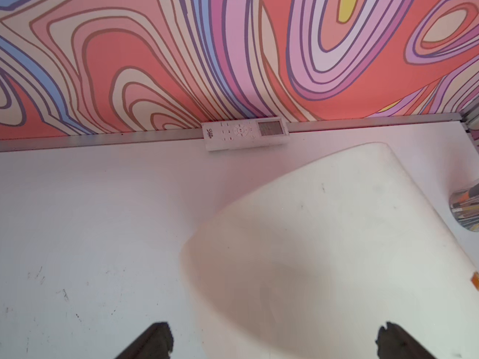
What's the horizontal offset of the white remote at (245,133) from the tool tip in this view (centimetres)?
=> left by 4.9 cm
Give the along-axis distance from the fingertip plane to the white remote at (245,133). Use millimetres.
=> 376 mm
